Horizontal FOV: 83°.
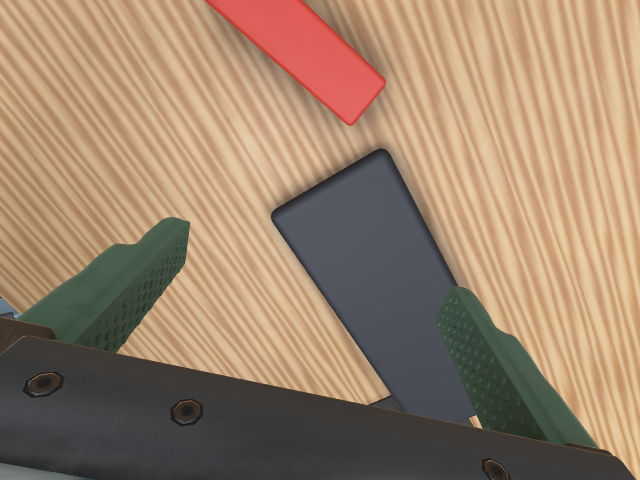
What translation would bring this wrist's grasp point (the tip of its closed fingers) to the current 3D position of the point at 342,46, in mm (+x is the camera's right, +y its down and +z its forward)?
(19, -174, 145)

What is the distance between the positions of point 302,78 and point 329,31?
4.2 centimetres

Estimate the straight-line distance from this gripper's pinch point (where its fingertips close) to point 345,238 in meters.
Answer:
0.230

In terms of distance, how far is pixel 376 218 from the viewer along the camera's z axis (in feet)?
1.217

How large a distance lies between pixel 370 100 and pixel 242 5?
0.127m

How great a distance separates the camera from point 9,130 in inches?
14.13

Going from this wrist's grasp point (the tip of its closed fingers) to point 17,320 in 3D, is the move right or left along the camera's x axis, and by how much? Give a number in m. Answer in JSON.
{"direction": "left", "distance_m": 0.061}

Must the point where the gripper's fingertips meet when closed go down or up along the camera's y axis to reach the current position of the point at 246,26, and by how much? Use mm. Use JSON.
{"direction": "up", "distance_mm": 187}

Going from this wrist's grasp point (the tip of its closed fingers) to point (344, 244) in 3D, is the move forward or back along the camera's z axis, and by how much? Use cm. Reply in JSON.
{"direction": "forward", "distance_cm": 23.1}

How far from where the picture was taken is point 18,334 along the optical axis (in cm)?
7.0

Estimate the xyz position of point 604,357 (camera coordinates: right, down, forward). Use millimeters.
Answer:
(373, 154, 472)

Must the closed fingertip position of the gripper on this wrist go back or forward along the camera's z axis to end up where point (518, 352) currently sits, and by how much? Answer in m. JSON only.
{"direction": "back", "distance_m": 0.035}

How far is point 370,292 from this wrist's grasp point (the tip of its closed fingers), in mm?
264

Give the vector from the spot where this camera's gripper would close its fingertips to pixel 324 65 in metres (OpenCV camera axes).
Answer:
(0.004, -0.161, 0.151)

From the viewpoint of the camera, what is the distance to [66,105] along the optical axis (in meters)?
0.349

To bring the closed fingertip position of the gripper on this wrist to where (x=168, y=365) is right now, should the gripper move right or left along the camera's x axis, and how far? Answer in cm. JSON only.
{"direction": "left", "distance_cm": 2.5}

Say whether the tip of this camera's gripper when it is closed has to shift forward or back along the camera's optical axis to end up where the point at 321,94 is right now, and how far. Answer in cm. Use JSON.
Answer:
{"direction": "forward", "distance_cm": 16.0}

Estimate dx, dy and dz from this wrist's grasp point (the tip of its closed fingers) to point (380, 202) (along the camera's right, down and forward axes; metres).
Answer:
(0.061, -0.052, 0.212)

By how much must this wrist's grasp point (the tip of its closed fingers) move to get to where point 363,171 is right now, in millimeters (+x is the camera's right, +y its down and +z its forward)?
(43, -81, 200)

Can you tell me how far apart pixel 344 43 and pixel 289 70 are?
50 millimetres
